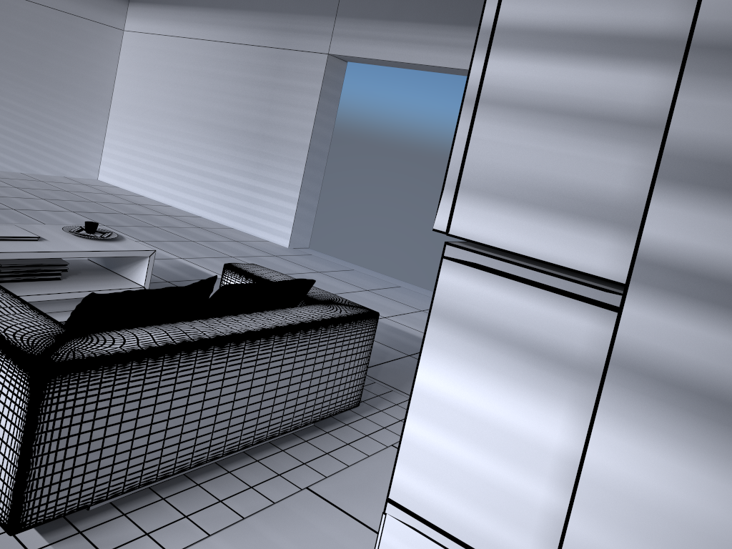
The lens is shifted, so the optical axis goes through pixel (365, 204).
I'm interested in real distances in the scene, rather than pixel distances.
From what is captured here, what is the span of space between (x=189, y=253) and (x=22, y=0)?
4.60 meters

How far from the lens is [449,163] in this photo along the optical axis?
902 mm

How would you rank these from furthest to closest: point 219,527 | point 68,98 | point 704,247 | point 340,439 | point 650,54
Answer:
point 68,98 → point 340,439 → point 219,527 → point 650,54 → point 704,247

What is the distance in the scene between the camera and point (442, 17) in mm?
6183

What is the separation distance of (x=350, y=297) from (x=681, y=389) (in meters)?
5.01

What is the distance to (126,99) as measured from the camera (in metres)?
9.05

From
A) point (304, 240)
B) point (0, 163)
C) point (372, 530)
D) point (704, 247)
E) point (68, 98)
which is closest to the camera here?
point (704, 247)

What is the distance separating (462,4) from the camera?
6.06m

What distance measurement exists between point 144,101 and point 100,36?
3.74 ft

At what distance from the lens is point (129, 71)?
29.7 feet

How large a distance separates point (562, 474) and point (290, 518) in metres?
1.65

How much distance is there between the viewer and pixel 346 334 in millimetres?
2799

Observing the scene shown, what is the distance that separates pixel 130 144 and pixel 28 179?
1425 mm

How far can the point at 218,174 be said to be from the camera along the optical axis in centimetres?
789

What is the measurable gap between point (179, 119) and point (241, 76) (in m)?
1.22

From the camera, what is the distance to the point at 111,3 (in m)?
8.94

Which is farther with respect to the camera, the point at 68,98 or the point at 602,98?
the point at 68,98

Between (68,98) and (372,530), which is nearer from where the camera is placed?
(372,530)

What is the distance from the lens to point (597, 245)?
773mm

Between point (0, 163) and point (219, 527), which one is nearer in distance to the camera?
point (219, 527)

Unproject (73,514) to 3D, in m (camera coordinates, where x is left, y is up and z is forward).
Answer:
(0.91, -0.96, 1.95)

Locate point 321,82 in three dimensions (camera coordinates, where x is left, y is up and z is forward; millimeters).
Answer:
(498, 1357, 7017)

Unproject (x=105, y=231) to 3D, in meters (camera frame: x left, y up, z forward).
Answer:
(1.69, -0.17, 4.09)
